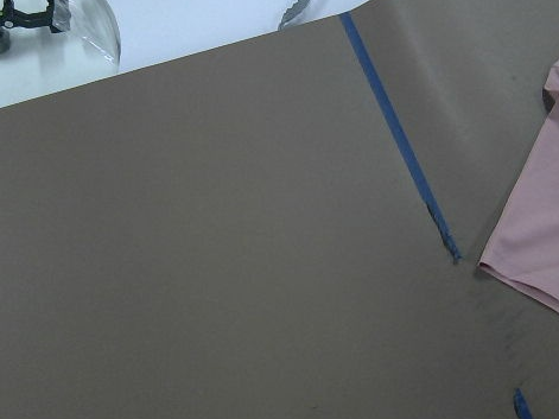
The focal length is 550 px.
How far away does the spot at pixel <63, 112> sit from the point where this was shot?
49.0 centimeters
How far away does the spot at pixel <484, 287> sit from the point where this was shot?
42.7 centimeters
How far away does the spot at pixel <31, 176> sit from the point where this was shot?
46.8 centimeters
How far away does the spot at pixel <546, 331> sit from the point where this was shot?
41.4 centimeters
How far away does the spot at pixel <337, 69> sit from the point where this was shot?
50.3 centimeters
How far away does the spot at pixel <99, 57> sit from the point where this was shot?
62.7 centimeters
